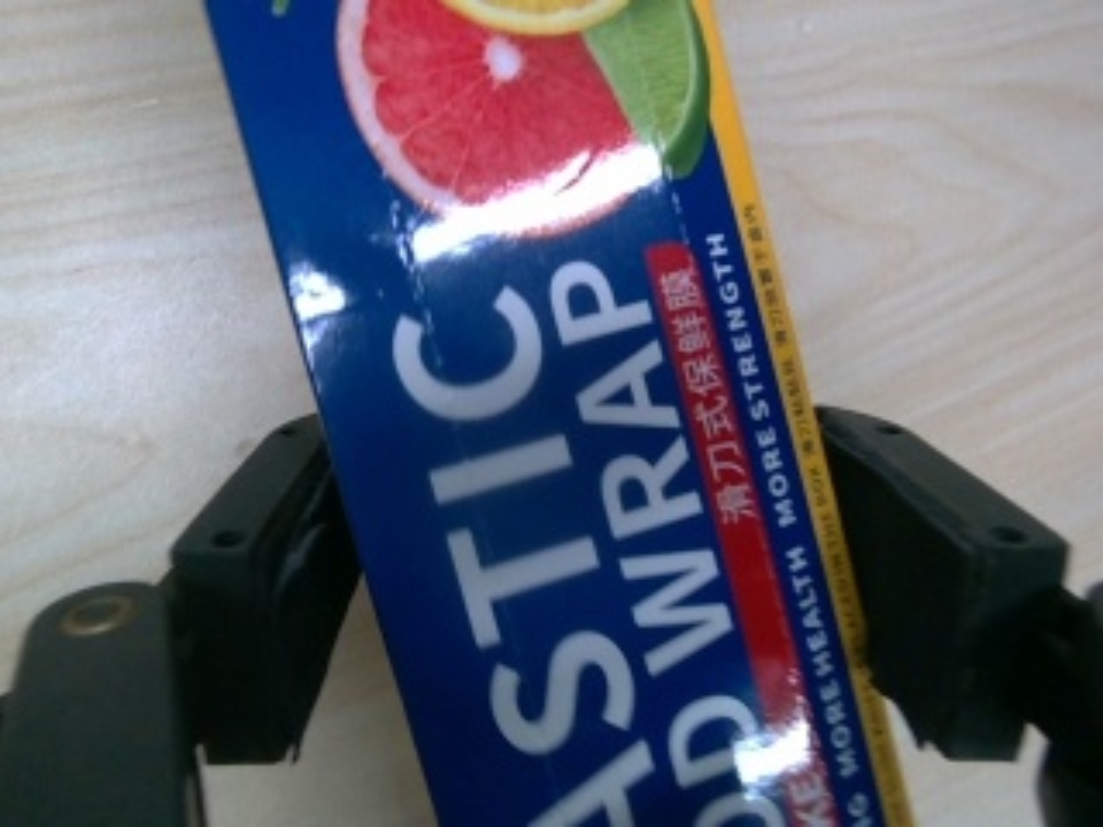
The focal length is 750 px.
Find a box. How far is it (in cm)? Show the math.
Position in the image: (501, 167)
Endpoints: (337, 468), (794, 350)
Apparent size = √((794 − 337)² + (468 − 350)²) = 472 px
True size ≈ 4.0 cm
Depth = focal length × true size / apparent size = 750 × 4.0 / 472 = 6.4 cm
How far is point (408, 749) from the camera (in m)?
0.12
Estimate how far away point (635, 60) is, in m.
0.06
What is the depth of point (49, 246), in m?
0.11
